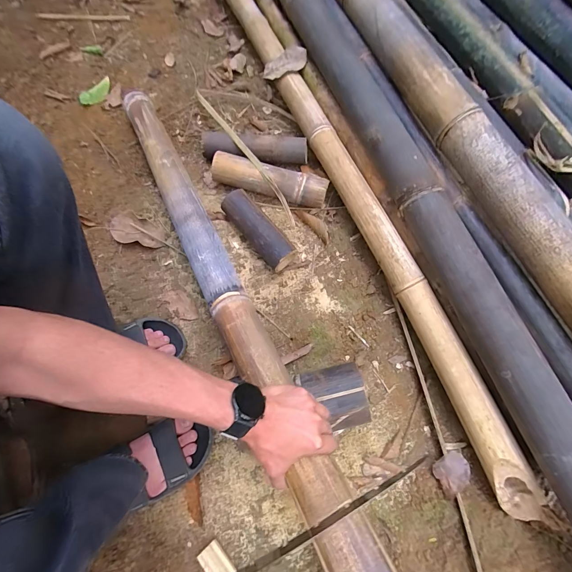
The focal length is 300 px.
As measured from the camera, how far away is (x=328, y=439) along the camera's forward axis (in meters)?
0.38

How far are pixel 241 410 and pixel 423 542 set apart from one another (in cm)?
40.3

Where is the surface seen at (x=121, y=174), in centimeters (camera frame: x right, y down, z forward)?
(-36.9, -25.0, 68.6)

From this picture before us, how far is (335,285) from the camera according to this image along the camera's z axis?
62.2 centimetres

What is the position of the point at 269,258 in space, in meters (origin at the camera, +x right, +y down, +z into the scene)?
(-0.032, -0.053, 0.594)

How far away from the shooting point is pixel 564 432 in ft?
1.31

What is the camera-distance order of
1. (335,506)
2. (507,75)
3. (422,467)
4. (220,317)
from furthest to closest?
(507,75)
(422,467)
(220,317)
(335,506)

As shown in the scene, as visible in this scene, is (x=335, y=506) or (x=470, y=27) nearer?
(x=335, y=506)

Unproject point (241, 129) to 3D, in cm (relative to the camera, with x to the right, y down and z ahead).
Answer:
(-11.0, -38.9, 75.8)

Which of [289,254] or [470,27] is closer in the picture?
[289,254]

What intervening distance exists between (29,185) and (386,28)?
31.48 inches

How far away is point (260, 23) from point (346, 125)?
352 mm

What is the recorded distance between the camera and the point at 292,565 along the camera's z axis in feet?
1.57

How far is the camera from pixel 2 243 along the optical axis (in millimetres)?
259

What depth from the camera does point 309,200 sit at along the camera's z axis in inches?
25.54

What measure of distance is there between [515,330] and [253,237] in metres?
0.46

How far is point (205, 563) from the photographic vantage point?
0.48m

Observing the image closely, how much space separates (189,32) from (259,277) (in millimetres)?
822

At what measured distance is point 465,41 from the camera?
0.73 m

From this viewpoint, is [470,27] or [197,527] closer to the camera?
[197,527]

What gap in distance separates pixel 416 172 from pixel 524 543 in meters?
0.62

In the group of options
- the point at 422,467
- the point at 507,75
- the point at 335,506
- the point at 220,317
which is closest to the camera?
the point at 335,506

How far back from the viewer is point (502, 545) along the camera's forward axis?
0.46m
